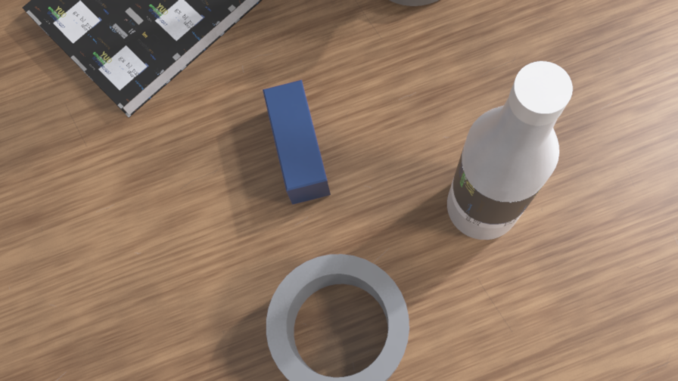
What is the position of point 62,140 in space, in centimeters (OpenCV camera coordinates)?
(-24.6, -4.4, 63.3)

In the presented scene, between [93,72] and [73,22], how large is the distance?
5.6 centimetres

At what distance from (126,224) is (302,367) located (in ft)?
0.67

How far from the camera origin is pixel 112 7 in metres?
0.65

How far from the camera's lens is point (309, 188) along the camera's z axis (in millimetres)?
572

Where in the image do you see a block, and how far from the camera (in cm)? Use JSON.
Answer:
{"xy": [296, 142], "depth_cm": 57.4}

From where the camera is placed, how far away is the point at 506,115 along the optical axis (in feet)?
1.32

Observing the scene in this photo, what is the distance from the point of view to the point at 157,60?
62.7cm

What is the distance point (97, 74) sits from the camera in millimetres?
627

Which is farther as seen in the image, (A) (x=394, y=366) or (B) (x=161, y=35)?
(B) (x=161, y=35)

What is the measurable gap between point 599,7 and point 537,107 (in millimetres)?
325

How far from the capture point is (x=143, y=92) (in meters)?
0.63

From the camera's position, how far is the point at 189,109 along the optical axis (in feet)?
2.08

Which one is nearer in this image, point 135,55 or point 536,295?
point 536,295

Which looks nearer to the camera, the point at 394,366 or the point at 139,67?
the point at 394,366

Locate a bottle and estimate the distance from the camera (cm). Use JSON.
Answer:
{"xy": [509, 153], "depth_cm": 42.6}

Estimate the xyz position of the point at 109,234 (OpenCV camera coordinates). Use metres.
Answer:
(-0.196, 0.038, 0.605)

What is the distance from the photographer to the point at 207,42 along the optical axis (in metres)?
0.65

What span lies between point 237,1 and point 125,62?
4.48 inches
